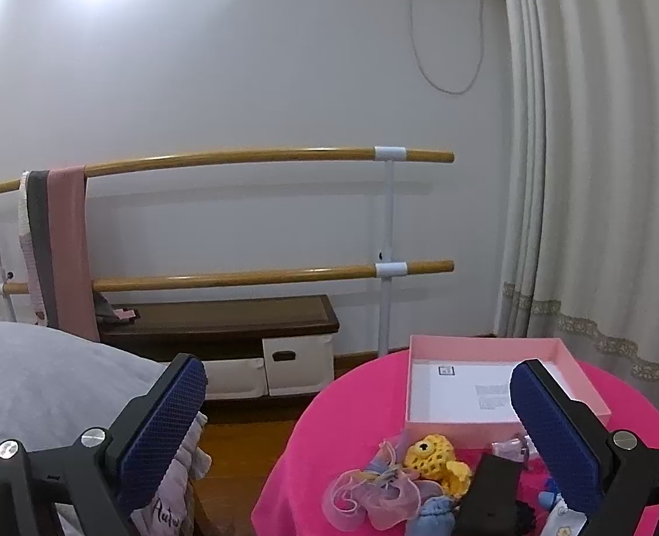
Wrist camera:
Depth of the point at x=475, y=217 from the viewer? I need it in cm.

194.3 centimeters

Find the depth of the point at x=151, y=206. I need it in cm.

162.6 centimeters

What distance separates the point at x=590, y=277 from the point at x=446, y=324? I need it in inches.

37.9 inches

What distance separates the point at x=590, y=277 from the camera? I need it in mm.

1299 millimeters

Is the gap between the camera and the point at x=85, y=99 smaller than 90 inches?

yes

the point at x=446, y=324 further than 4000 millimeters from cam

no

